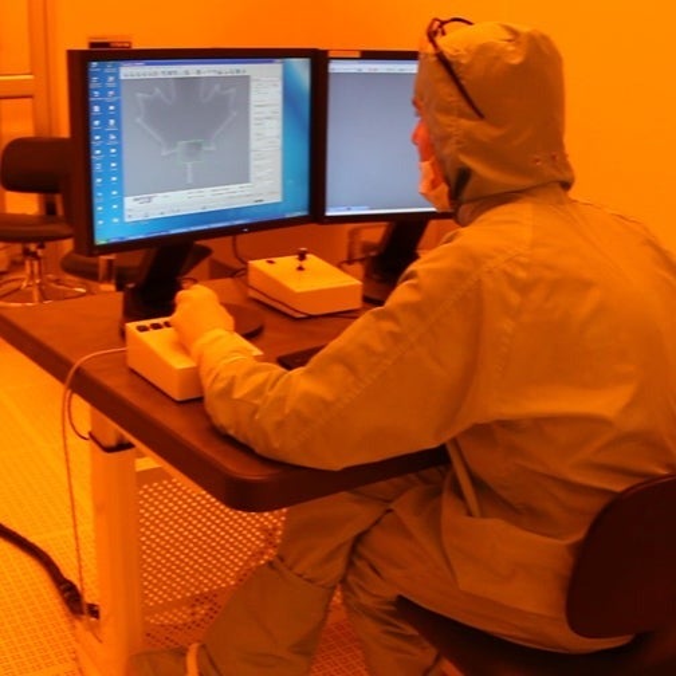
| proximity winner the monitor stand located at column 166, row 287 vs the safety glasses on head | The safety glasses on head |
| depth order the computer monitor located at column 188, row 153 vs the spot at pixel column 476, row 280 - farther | The computer monitor located at column 188, row 153 |
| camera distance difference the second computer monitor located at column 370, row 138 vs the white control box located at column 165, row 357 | 63 cm |
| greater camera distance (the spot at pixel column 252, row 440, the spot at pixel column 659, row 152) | The spot at pixel column 659, row 152 |
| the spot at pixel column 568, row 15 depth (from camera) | 356 cm |
